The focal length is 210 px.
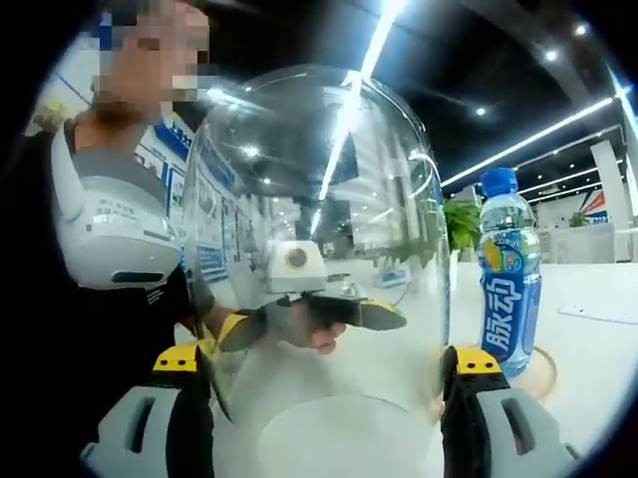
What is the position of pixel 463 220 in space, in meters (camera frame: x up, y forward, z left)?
(0.068, 0.502, -0.379)

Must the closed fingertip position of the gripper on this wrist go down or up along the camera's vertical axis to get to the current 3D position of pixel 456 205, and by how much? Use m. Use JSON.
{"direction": "up", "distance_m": 0.170}

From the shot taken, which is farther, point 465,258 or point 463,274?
point 465,258

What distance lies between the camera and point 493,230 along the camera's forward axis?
0.471 feet

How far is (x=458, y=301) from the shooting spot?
48.0cm

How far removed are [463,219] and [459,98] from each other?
2.762 m

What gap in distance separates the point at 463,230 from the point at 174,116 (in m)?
2.643

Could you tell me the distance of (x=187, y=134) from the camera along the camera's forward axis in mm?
1864

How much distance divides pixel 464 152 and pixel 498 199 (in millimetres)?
4222

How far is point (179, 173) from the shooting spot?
1.772 metres

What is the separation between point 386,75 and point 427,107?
32.74 inches

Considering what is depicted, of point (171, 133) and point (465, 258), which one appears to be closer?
point (171, 133)

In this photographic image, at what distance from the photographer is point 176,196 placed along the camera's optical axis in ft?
5.672

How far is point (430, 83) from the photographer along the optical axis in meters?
1.813

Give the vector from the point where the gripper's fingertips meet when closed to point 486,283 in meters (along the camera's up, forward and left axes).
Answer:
(0.020, 0.025, -0.136)

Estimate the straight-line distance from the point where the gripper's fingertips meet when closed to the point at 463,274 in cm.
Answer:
93.6

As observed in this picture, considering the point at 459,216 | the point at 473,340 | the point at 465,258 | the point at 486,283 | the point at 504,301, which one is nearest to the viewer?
the point at 504,301

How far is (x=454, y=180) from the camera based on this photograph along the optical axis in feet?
13.604

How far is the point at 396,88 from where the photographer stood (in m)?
2.026

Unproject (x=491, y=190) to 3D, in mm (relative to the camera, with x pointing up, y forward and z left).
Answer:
(51, 150, -155)

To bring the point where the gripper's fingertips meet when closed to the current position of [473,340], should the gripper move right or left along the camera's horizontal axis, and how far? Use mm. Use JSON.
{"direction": "right", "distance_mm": 219}

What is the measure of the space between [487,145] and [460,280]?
145.35 inches

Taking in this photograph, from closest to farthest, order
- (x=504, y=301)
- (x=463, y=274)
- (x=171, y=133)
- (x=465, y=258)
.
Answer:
(x=504, y=301)
(x=463, y=274)
(x=171, y=133)
(x=465, y=258)

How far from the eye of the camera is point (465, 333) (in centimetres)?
28.6

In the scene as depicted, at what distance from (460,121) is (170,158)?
3864 millimetres

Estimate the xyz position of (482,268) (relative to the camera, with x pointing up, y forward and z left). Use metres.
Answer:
(-0.022, 0.160, -0.147)
